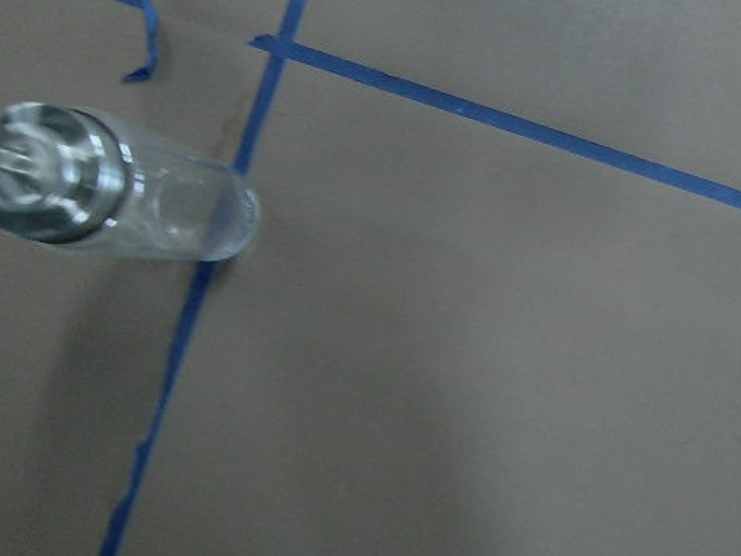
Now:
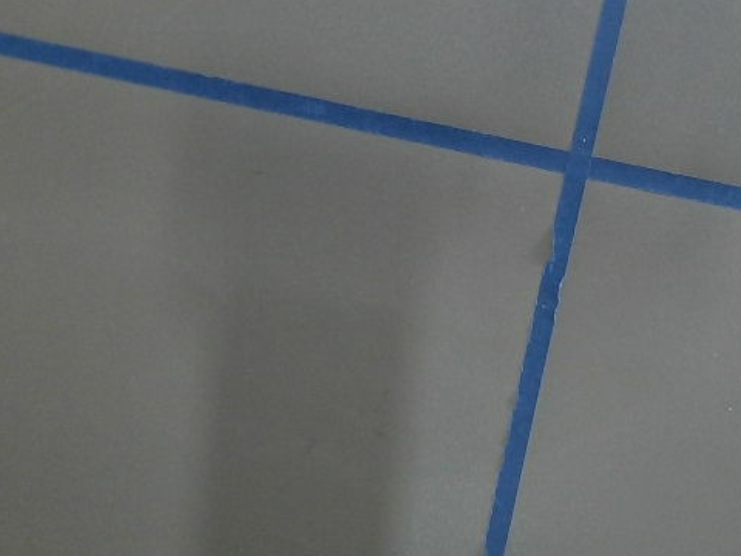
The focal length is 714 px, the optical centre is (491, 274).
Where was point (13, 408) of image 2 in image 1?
[462, 390]
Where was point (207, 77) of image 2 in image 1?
[649, 161]
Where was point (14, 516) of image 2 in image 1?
[448, 475]
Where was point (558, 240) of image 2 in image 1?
out of view
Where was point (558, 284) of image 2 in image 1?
out of view
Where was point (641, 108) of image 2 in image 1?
out of view
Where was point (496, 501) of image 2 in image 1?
out of view
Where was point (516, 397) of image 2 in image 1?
out of view
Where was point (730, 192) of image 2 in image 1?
out of view
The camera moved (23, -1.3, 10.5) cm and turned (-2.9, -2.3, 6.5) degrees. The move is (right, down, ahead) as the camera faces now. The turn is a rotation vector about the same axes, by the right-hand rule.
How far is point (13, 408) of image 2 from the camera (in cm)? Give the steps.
Match in image 1: (462, 390)
Lens distortion: small
Without the rotation = (462, 390) rotated by (2.9, 2.3, -6.5) degrees = (502, 354)
Shift in x = 502 - 13 = 489 px
Pixels from centre = 502 - 491 = 11 px
Depth = (focal length * move right - pixels from centre * move ahead) / shift = (714 * 23 - 11 * 10.5) / 489 = (16422 - 115.5) / 489 = 16306.5 / 489 = 33.3 cm
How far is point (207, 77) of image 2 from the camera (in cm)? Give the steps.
Match in image 1: (649, 161)
Lens distortion: small
Without the rotation = (649, 161) rotated by (2.9, 2.3, -6.5) degrees = (665, 103)
Shift in x = 665 - 207 = 458 px
Pixels from centre = 665 - 491 = 174 px
Depth = (focal length * move right - pixels from centre * move ahead) / shift = (714 * 23 - 174 * 10.5) / 458 = (16422 - 1827) / 458 = 14595 / 458 = 31.9 cm
